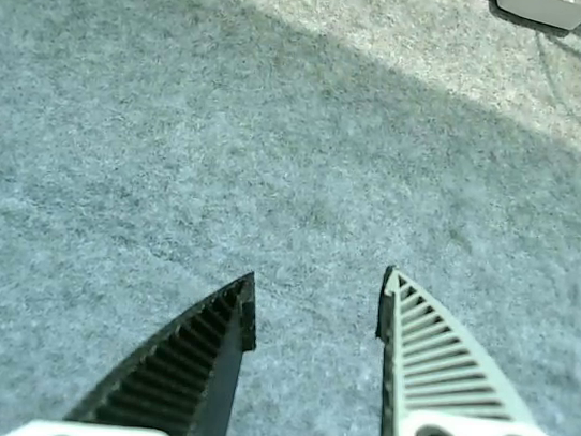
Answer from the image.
Q1. Range to point (561, 24) in cm? Round it. Reply in plain English.
A1. Seen from the camera, point (561, 24) lies at a depth of 26 centimetres.

Q2. In terms of distance to the camera, which is greater: point (163, 161) or point (527, 106)? Reply in plain English.
A2. Comparing how far point (163, 161) and point (527, 106) are from the camera, the farther is point (527, 106).

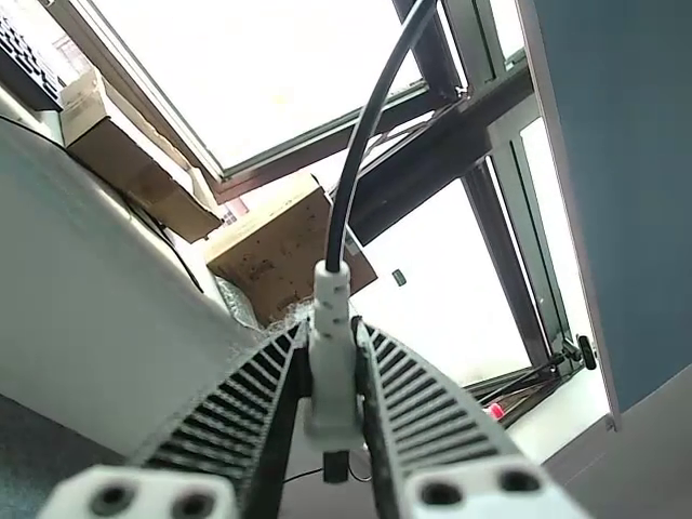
Q3. Range to the white plug at (332, 362) in cm? Round it. Reply in plain English.
A3. Seen from the camera, the white plug at (332, 362) lies at a depth of 12 centimetres.

Q4. In terms of distance to the camera, which is greater: point (682, 450) or point (251, 150)? Reply in plain English.
A4. Comparing how far point (682, 450) and point (251, 150) are from the camera, the farther is point (682, 450).

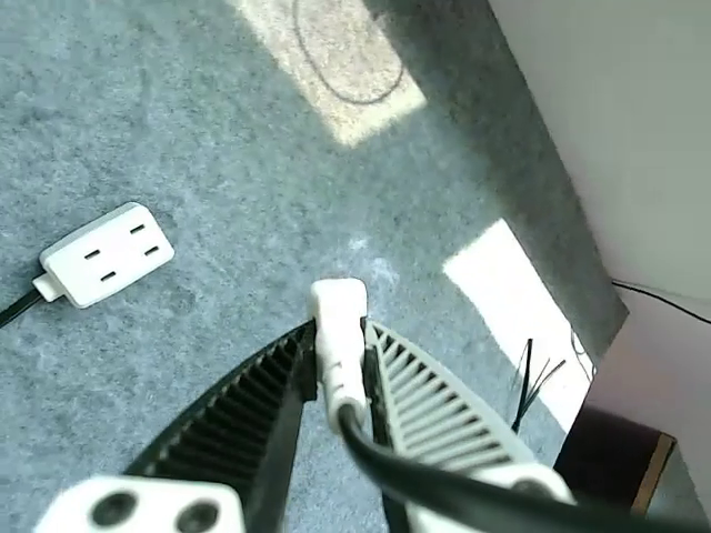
Q5. Range to the white outlet block at (107, 254) in cm? Round it. Reply in plain English.
A5. Seen from the camera, the white outlet block at (107, 254) lies at a depth of 22 centimetres.

Q6. In terms of distance to the camera, which is greater: point (68, 91) or point (332, 509)? Reply in plain English.
A6. Comparing how far point (68, 91) and point (332, 509) are from the camera, the farther is point (332, 509).

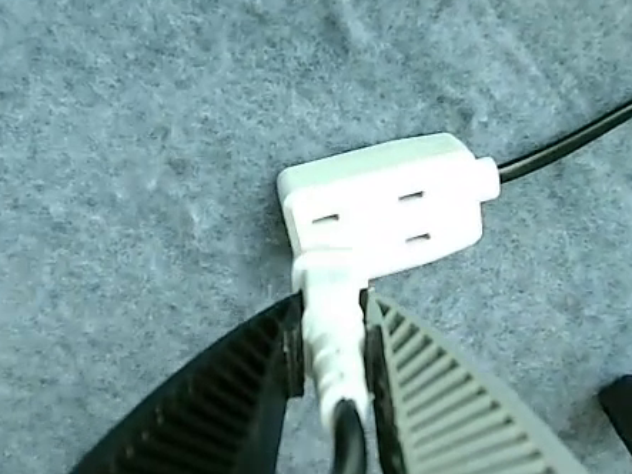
Q7. Range to point (149, 316) in cm? Round it. Reply in plain English.
A7. Seen from the camera, point (149, 316) lies at a depth of 19 centimetres.

Q8. In terms of distance to the camera, which is greater: the white outlet block at (390, 204) or the white two-prong plug at (331, 360)? Reply in plain English.
A8. Comparing how far the white outlet block at (390, 204) and the white two-prong plug at (331, 360) are from the camera, the farther is the white outlet block.

